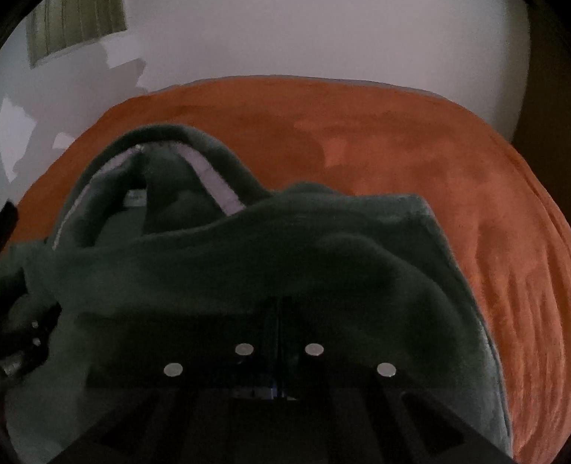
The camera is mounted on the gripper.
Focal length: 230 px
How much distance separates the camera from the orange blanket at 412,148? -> 32.4 centimetres
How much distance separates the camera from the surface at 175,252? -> 14.6 centimetres
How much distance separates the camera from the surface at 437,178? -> 27.9 centimetres
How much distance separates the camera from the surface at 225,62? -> 74.1 centimetres
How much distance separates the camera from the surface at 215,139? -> 20.8 centimetres
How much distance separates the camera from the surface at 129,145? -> 21.5 centimetres
